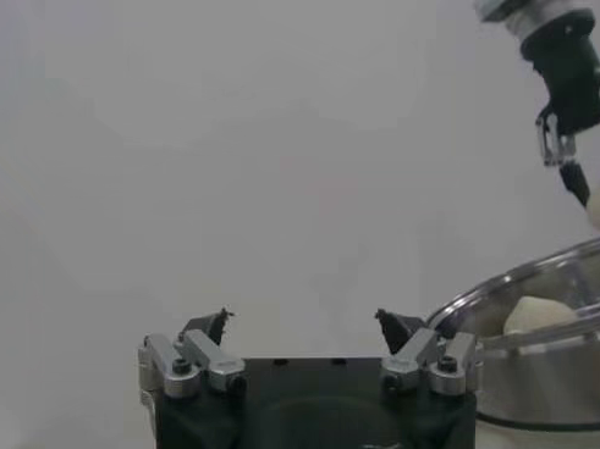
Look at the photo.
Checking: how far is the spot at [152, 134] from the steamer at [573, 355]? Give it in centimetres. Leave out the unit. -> 65
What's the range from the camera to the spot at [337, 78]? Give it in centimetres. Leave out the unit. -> 73
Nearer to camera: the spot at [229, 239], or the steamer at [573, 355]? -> steamer at [573, 355]
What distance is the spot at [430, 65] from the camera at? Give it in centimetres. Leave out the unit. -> 75
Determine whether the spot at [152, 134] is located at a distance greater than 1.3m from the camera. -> No.
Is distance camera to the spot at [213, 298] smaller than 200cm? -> Yes.
